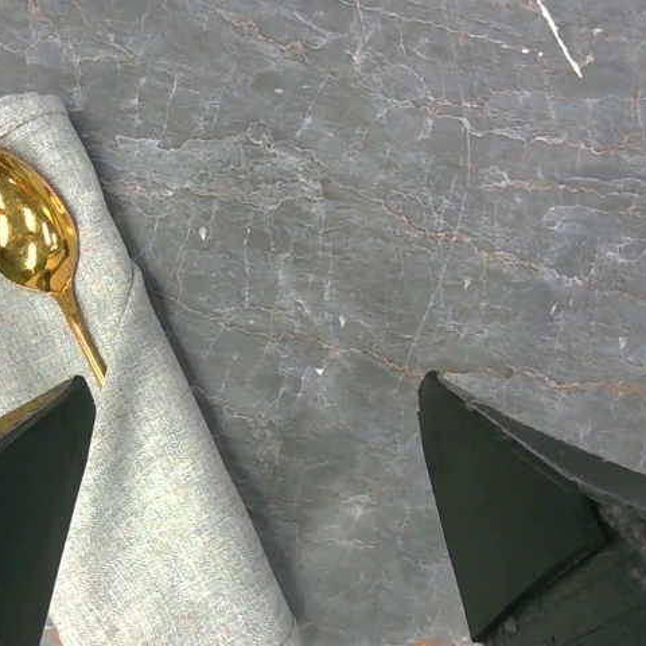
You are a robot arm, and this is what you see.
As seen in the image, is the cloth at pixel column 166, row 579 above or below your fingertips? below
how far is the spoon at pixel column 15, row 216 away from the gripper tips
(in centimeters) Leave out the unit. 13.8
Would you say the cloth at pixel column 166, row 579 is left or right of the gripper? left
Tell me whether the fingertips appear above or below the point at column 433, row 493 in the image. above
